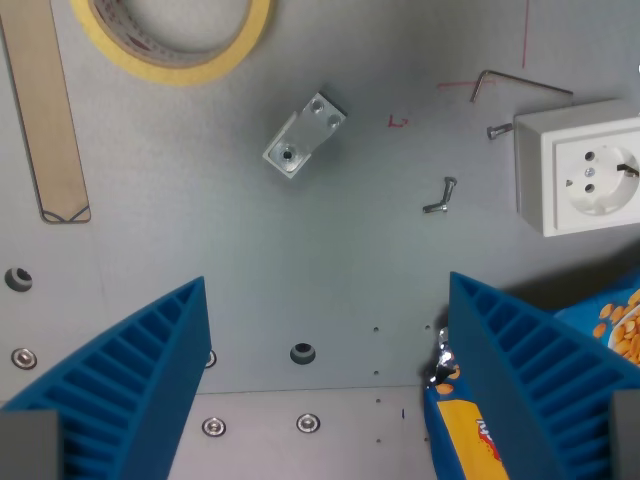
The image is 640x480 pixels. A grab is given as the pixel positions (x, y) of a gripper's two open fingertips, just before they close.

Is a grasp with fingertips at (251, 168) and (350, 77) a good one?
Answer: Yes

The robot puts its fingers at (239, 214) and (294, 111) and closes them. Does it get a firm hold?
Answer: No

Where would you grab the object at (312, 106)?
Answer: [[275, 105], [332, 152]]

